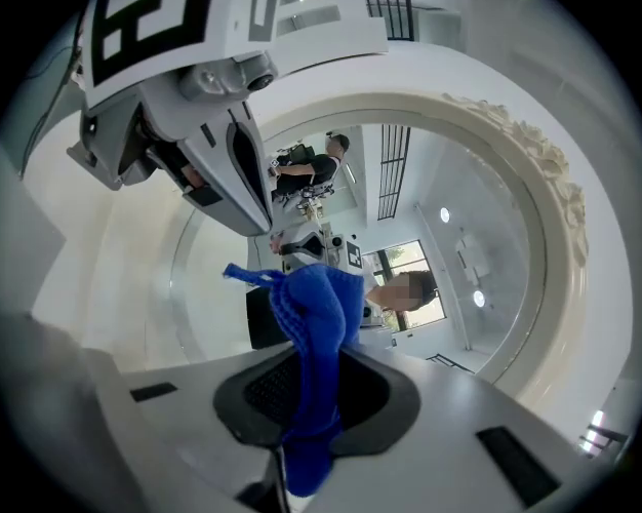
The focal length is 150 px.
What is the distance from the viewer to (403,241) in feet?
20.69

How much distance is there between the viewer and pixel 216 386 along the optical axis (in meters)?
0.04

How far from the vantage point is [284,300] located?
0.305ft

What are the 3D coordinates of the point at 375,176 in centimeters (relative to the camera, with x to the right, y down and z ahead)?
(169.6, -248.3, 439.1)

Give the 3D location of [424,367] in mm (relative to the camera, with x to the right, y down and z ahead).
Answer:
(45, 49, 51)

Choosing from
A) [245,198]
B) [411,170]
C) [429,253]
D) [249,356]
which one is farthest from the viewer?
[429,253]

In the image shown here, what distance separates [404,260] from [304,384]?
7.14m

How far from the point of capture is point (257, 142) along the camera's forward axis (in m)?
0.11

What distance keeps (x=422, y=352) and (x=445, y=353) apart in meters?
0.91

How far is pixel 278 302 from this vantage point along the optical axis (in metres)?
0.09

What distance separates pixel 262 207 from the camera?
118 millimetres

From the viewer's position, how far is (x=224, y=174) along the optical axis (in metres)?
0.07

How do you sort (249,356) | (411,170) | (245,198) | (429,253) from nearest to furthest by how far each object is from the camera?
(249,356) < (245,198) < (411,170) < (429,253)

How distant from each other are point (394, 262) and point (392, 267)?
244mm

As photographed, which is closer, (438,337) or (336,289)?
(336,289)

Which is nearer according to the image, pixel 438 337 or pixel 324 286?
pixel 324 286

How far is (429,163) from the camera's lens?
4.00m

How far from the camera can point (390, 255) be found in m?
6.44

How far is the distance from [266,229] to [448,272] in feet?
23.82

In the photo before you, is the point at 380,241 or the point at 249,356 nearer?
the point at 249,356

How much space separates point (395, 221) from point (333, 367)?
749.1 cm

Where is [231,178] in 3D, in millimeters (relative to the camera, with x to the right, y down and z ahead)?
(-53, -47, 80)

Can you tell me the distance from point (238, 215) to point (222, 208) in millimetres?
12
